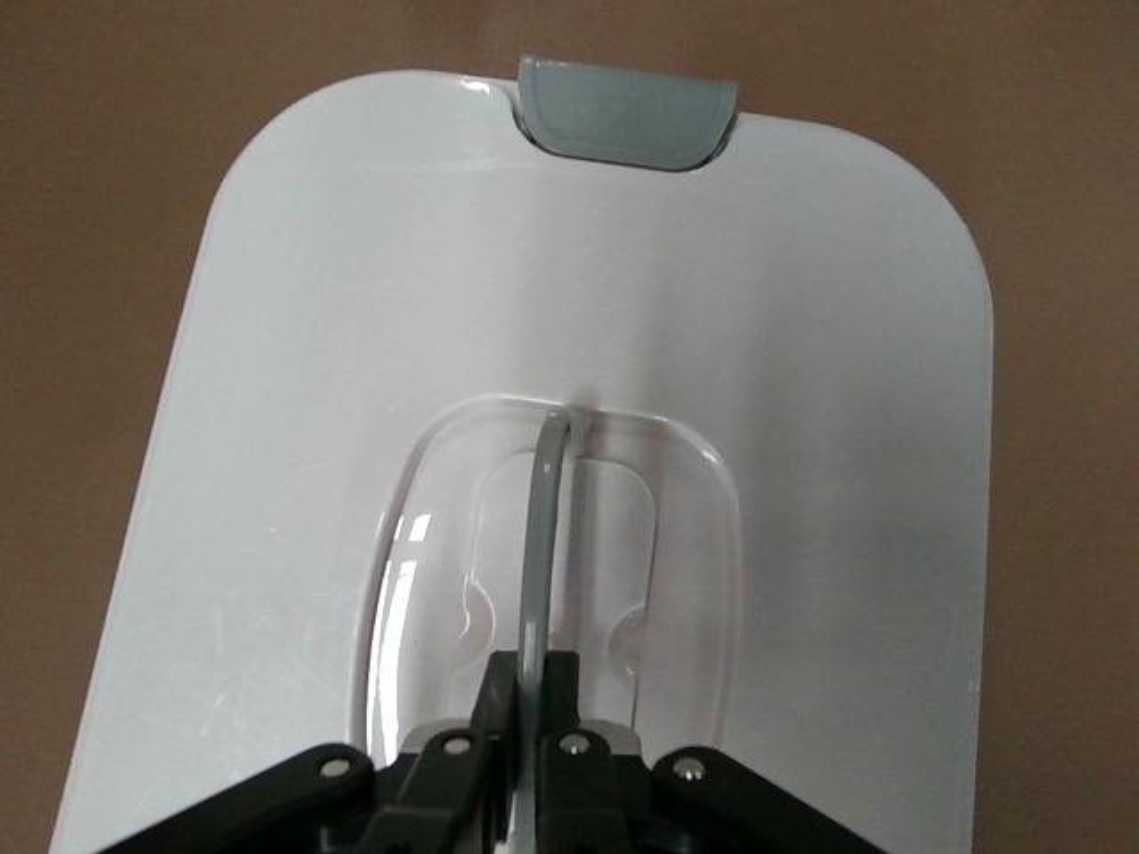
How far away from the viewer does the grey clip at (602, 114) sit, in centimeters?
about 19.8 centimeters
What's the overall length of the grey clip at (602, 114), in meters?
about 0.060 meters
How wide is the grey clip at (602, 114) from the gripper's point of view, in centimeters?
about 2.5 centimeters
